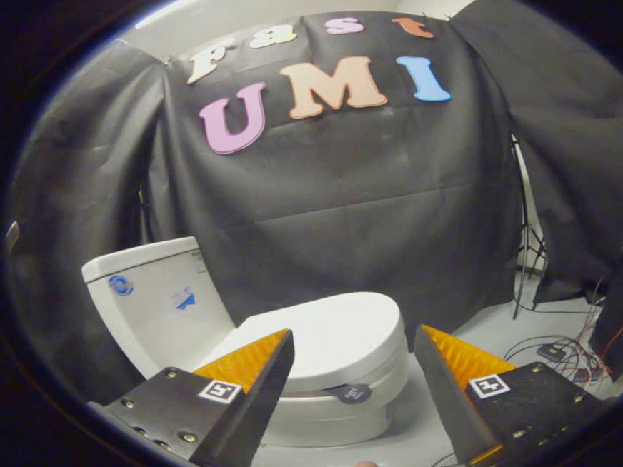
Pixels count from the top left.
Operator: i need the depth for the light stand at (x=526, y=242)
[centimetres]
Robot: 77.7 cm
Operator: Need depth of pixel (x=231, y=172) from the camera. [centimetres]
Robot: 85.6 cm
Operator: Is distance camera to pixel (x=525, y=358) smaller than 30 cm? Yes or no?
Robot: no
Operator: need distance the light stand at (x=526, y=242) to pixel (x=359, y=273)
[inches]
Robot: 34.4 in
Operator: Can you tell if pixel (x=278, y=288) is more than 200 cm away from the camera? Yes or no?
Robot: no
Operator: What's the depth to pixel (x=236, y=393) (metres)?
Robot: 0.065 m
